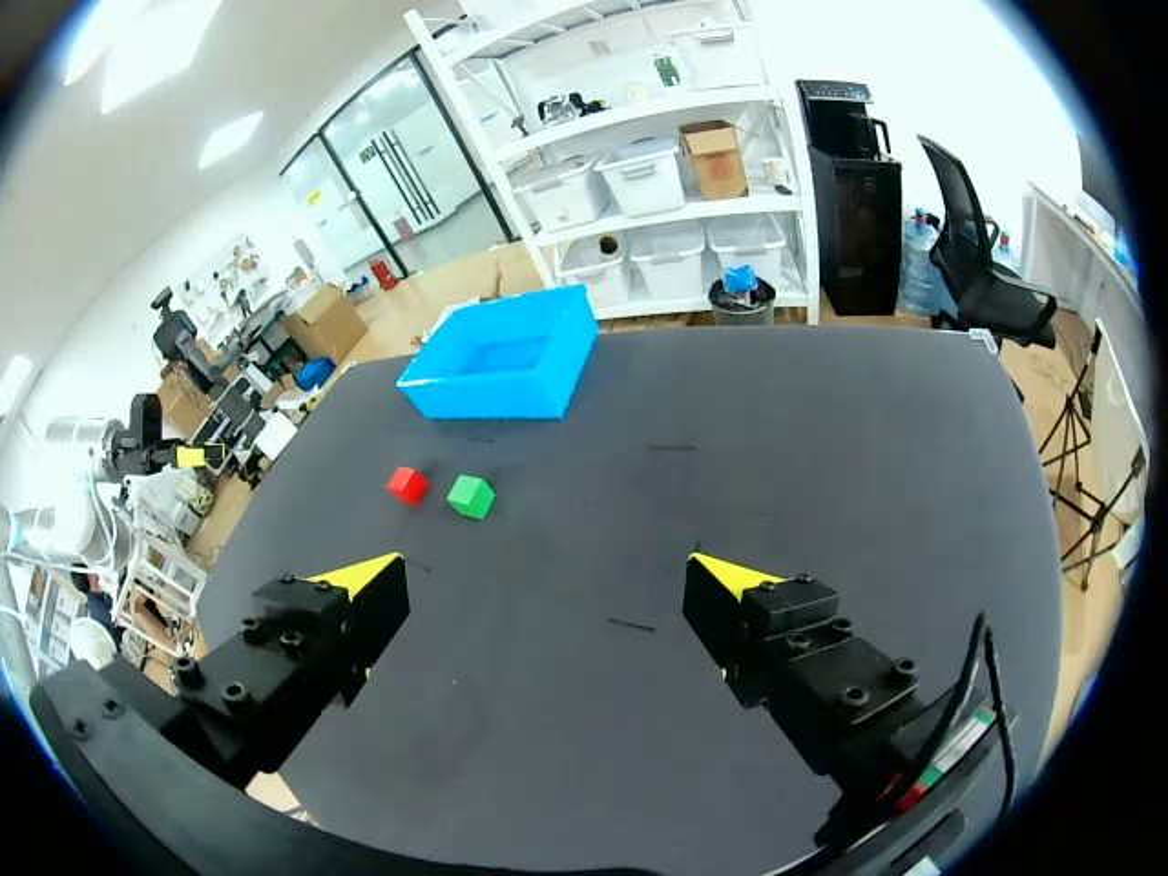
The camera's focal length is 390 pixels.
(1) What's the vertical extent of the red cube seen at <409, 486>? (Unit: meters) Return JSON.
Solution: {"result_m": 0.025}
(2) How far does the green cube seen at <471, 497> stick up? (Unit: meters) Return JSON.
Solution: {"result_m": 0.027}
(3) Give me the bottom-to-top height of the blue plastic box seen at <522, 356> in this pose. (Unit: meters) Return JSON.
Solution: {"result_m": 0.075}
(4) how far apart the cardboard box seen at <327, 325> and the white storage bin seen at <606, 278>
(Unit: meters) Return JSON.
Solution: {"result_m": 2.804}
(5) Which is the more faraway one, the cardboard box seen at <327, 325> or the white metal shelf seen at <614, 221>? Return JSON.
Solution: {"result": "cardboard box"}
